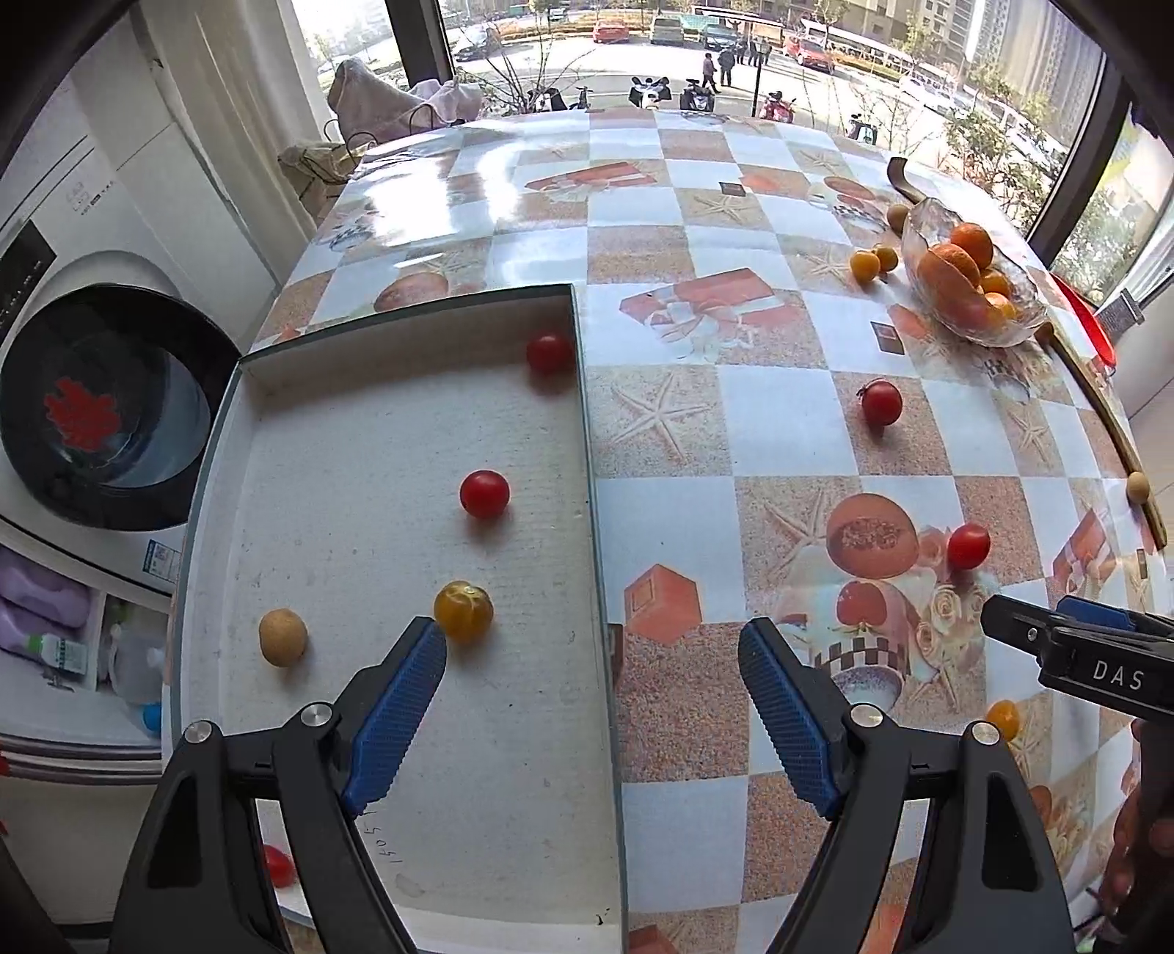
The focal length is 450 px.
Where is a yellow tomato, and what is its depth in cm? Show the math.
Pixel: (462, 610)
Edges: (441, 589), (485, 632)
Size in the image = √((485 − 441)² + (632 − 589)²) = 62 px
Actual size ≈ 2.3 cm
Depth = focal length × actual size / size in the image = 450 × 2.3 / 62 = 16.7 cm
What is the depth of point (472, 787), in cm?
14.8
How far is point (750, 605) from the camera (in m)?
0.173
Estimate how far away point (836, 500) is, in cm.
18.7
